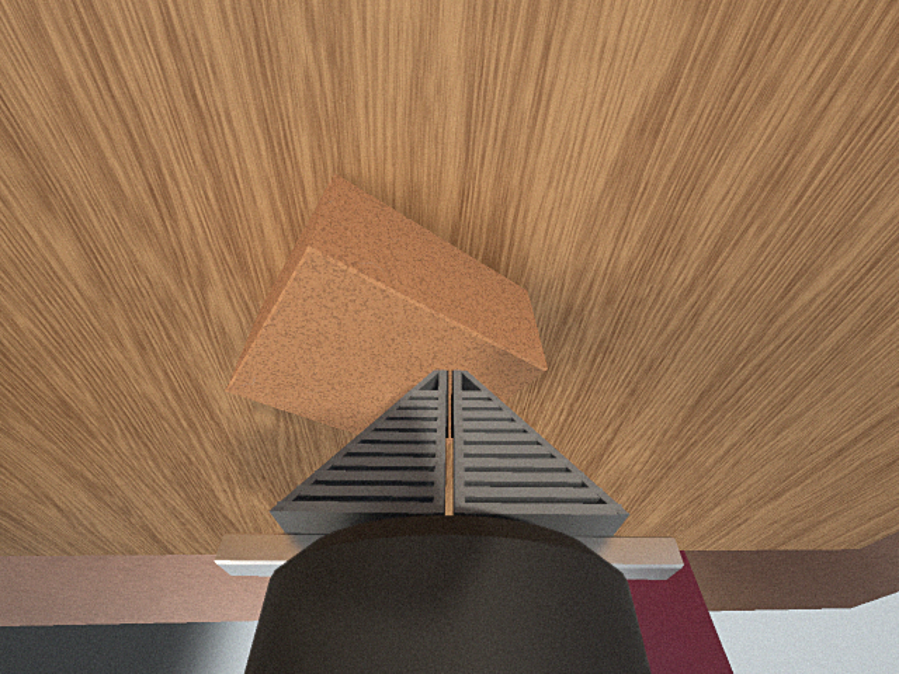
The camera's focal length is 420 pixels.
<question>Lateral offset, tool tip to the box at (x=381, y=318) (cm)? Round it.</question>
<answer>2 centimetres to the left</answer>
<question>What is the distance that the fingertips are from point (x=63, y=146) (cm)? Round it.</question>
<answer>14 centimetres</answer>
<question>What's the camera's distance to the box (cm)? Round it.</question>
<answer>13 centimetres</answer>
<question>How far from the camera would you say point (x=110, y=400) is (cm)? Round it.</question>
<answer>22 centimetres</answer>
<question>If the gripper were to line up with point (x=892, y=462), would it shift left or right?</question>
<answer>Right</answer>
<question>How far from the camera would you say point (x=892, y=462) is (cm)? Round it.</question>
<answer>30 centimetres</answer>
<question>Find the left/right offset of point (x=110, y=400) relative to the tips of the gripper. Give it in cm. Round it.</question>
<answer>18 centimetres to the left</answer>
